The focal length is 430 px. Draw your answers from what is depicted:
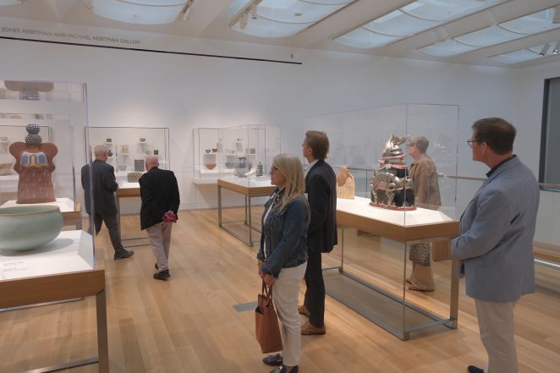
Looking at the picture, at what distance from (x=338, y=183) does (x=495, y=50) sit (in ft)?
28.2

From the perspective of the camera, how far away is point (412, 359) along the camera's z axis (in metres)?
2.89

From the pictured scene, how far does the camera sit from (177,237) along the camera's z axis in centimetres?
663

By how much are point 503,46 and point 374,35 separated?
11.6 ft

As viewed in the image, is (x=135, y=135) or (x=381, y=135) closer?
(x=381, y=135)

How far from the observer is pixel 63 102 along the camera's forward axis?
248cm

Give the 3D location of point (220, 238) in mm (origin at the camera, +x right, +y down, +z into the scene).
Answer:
(-901, 792, 6521)

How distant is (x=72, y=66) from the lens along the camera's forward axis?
317 inches

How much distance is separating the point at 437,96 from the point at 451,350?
33.0 ft

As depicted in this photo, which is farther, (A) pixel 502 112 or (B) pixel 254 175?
(A) pixel 502 112

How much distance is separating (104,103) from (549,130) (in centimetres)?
1144

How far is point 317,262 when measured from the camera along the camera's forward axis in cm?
319

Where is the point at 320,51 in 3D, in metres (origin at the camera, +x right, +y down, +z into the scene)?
(0.96, -3.24, 10.31)

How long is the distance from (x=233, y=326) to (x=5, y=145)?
6.77 feet

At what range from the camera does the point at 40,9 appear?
7.27 m

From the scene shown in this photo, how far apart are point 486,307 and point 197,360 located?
182 centimetres

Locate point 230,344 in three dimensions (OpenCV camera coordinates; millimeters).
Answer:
(-356, 1138, 3109)

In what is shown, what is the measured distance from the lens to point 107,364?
2.23 m

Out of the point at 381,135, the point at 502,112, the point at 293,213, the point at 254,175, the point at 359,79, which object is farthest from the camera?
the point at 502,112

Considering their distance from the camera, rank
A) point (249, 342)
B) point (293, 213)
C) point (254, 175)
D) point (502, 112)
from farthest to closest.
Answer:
point (502, 112)
point (254, 175)
point (249, 342)
point (293, 213)

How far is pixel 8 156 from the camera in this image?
2823 mm

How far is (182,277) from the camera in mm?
4694

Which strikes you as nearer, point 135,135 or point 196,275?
point 196,275
